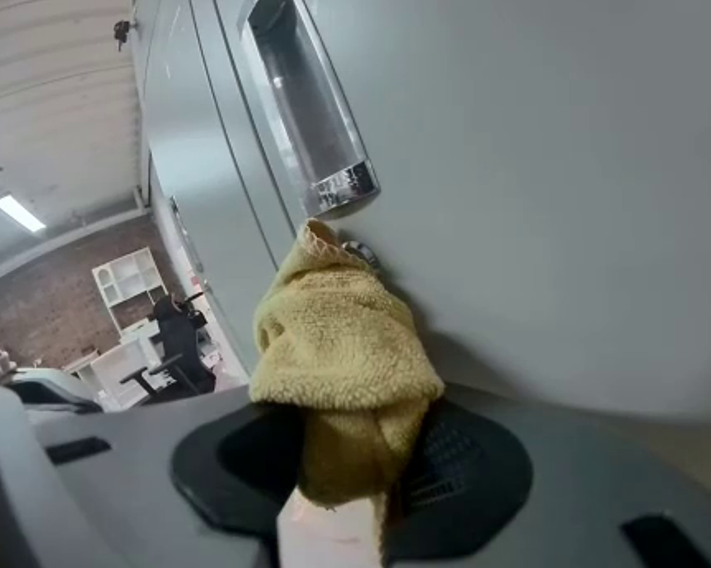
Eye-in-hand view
the cloth at (340, 344) distance from lens (metres) = 0.076
point (246, 151)/point (310, 139) closer to camera = point (310, 139)
estimated depth of point (441, 357) (metres) = 0.088
point (136, 165) depth (from camera) (metres) = 2.508
point (157, 222) z-depth (metres) = 3.570
